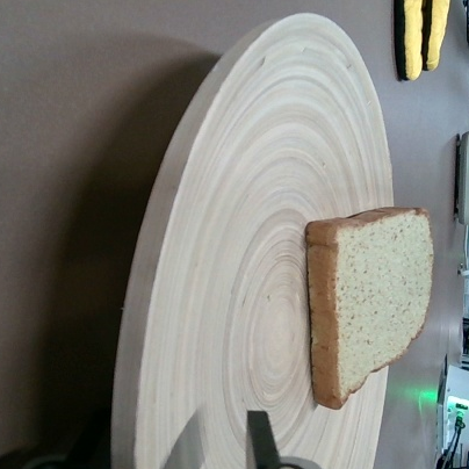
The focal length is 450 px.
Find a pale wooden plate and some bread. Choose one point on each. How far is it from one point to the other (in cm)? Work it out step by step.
Pale wooden plate: pixel (278, 148), depth ≈ 20.5 cm
Bread: pixel (370, 259), depth ≈ 28.1 cm
Gap in the image plane ≈ 8.6 cm
Depth gap = 28.1 - 20.5 = 7.6 cm
Total distance = √(gap in the image plane² + depth gap²) = √(8.6² + 7.6²) = 11.5 cm
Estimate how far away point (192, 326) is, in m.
0.153
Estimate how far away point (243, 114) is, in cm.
15.3
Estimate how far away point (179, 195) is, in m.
0.108
